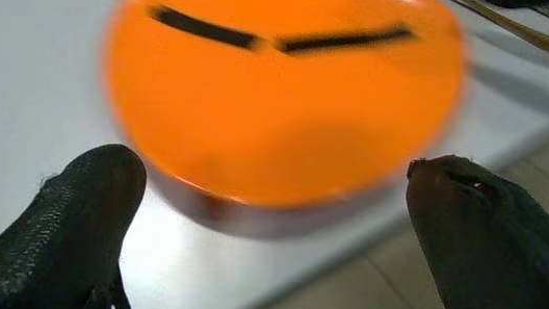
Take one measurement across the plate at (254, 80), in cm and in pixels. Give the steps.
Real size ≈ 20.6 cm
Edges: (104, 56), (454, 112)
Size in the image = sqrt((454 - 104)^2 + (112 - 56)^2) = 354 px
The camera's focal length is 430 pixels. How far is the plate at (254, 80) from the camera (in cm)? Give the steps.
Distance = focal length * real size / size in the image = 430 * 20.6 / 354 = 25.0 cm
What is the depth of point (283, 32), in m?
0.290
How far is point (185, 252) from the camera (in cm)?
19.7
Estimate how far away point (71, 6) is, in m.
0.317
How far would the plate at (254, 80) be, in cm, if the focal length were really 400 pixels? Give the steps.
Distance = focal length * real size / size in the image = 400 * 20.6 / 354 = 23.3 cm
